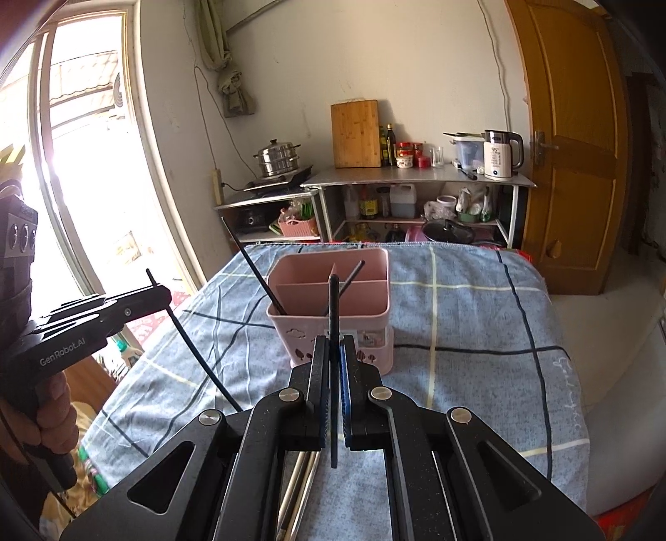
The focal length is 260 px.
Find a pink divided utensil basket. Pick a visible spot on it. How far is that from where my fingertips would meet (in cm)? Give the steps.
Where the fingertips would meet: at (333, 350), depth ≈ 12.9 cm
Pink divided utensil basket: at (371, 318), depth ≈ 27.3 cm
Forward = object depth - fingertip depth = 27.3 - 12.9 = 14.4 cm
Right of the fingertips ≈ 4.2 cm
Down from the fingertips ≈ 0.6 cm
Straight-line distance = √(forward² + right² + down²) = √(14.4² + 4.2² + 0.6²) = 15.0 cm
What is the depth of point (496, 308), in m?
0.369
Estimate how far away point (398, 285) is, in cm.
47.7
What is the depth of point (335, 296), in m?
0.120
